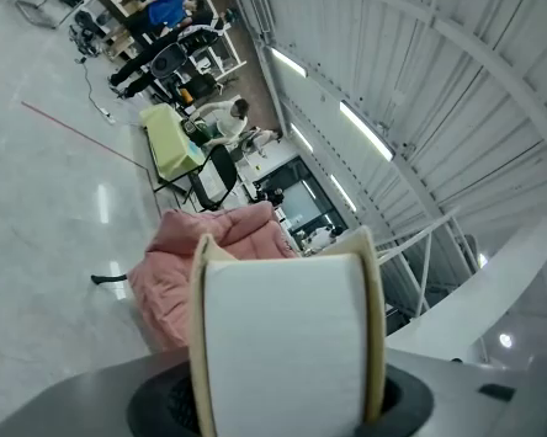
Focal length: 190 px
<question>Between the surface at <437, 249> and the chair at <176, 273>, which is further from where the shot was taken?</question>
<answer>the surface at <437, 249></answer>
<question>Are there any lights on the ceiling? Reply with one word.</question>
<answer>Yes</answer>
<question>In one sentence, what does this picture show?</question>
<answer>A tilted view of a large indoor workspace with people at tables in the background, a pink padded item, and a white block-like object with tan edges up close.</answer>
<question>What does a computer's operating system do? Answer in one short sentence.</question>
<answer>It manages the computer's hardware and runs its programs.</answer>
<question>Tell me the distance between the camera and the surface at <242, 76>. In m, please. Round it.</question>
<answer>4.5 metres</answer>
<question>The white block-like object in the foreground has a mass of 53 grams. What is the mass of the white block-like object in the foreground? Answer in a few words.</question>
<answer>53 grams</answer>
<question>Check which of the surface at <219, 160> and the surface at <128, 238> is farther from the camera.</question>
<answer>the surface at <219, 160></answer>
